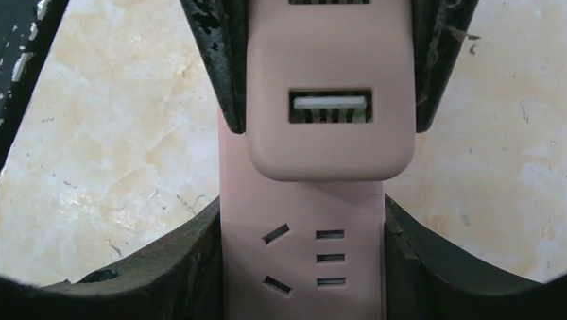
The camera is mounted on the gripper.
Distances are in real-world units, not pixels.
Q1. Please compute the straight-line distance between the spot at 100,69 and the spot at 49,202. Roughly is fine.
A1. I get 0.07 m.

Q2. Which is the more distant of the spot at 175,307 and the spot at 20,57?
A2. The spot at 20,57 is the more distant one.

Q3. Tell me the distance from the viewpoint to the spot at 8,86. Roughly is fine.
A3. Approximately 0.20 m.

Q4. Report the depth value at the spot at 49,202. Roughly is fine.
A4. 0.21 m, roughly.

Q5. Could you work out the distance between the spot at 175,307 and the spot at 8,86? Roughly is fine.
A5. Looks like 0.18 m.

Q6. Tell me how far it is between the spot at 71,233 and the spot at 483,153. Roughly is fine.
A6. About 0.21 m, straight-line.

Q7. Please tell me the depth of the spot at 483,153 as seen from the camera. Roughly is fine.
A7. It's about 0.20 m away.

Q8. Distance of the spot at 100,69 from the lens? Roughly is fine.
A8. Approximately 0.20 m.

